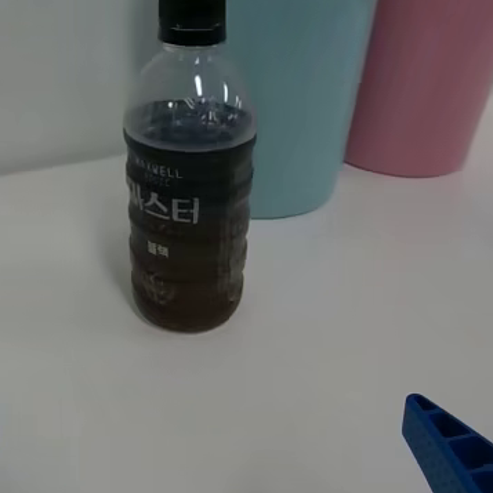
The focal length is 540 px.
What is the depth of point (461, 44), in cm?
44.3
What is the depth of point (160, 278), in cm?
30.2
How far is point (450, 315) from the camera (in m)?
0.34
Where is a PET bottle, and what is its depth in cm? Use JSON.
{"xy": [185, 180], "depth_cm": 26.2}
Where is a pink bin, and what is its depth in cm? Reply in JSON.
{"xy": [448, 25], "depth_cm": 43.3}
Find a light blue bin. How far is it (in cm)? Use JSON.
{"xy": [274, 31], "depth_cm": 35.4}
